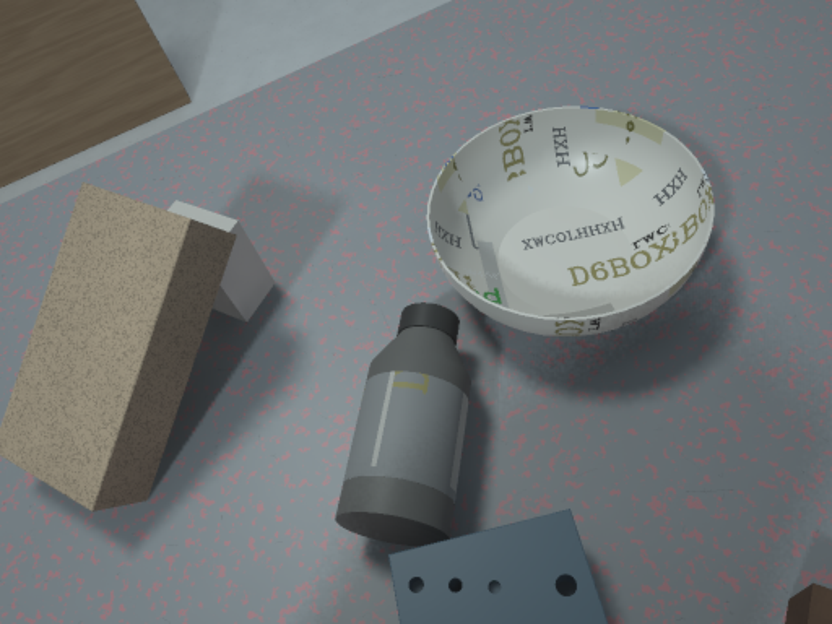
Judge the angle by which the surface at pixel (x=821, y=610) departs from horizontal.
0°.
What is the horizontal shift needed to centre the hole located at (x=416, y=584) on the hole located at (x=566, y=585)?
5.7cm.
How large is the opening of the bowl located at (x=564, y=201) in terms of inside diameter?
13.6cm.
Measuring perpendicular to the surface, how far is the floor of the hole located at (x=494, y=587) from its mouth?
0.4cm.
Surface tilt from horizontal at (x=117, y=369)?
28°.
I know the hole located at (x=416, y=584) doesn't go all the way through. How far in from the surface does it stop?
0.7cm.
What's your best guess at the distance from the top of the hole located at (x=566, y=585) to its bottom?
1.3cm.
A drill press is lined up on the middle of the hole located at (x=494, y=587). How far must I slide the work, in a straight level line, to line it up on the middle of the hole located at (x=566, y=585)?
2.7cm.
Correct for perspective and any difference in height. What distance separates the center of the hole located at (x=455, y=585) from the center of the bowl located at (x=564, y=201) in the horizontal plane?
18.7cm.
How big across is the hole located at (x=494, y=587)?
0.5cm.
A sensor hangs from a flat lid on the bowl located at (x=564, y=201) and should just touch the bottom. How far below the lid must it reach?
4.5cm.
